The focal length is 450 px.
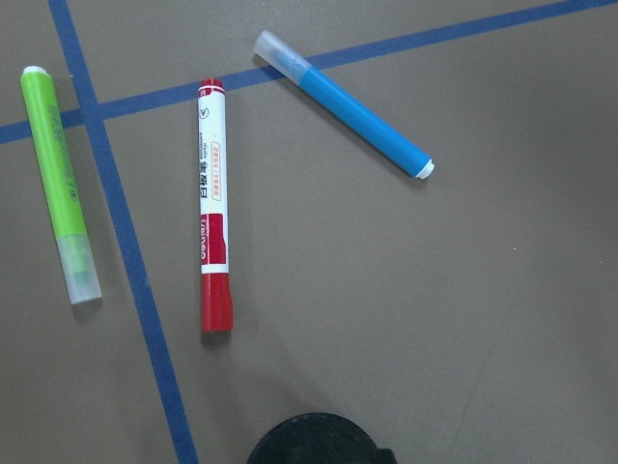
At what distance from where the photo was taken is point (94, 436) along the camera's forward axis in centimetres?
23.3

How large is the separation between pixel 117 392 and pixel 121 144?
138 mm

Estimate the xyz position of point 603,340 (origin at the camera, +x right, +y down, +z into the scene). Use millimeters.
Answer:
(193, 70, 291)

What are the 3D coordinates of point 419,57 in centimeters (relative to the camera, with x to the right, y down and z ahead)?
(7.4, -11.9, 30.1)

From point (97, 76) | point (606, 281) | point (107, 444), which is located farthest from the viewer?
point (606, 281)

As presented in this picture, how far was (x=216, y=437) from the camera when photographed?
24.3cm

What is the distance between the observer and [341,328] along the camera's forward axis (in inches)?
10.40

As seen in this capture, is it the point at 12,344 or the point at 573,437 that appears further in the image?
the point at 573,437

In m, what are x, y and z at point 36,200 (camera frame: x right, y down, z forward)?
(-0.151, -0.018, 0.248)

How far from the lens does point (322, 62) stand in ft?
0.947

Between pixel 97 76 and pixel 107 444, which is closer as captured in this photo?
pixel 107 444

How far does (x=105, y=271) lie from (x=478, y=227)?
22.7 centimetres

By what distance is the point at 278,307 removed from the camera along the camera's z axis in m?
0.260

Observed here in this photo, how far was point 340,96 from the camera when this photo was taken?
0.273 metres

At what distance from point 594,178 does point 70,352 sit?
0.348m

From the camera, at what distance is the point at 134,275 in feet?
0.819

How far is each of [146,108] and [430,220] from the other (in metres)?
0.186

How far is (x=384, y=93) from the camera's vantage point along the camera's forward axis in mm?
293

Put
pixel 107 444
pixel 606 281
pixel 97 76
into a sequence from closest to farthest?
pixel 107 444 → pixel 97 76 → pixel 606 281

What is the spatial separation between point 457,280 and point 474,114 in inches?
4.46

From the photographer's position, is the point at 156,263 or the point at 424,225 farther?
the point at 424,225

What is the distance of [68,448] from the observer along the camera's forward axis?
0.230 metres

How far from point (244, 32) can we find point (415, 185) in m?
0.145
